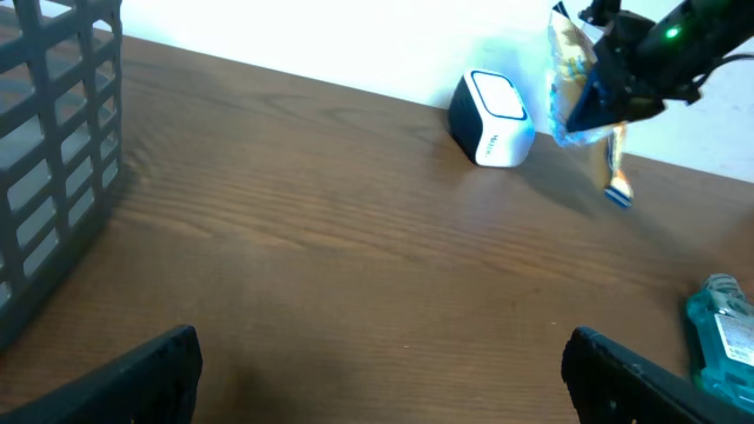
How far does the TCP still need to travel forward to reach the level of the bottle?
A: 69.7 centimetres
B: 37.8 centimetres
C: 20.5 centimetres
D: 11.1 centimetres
C
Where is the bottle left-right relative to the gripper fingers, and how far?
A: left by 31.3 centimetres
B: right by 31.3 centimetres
B
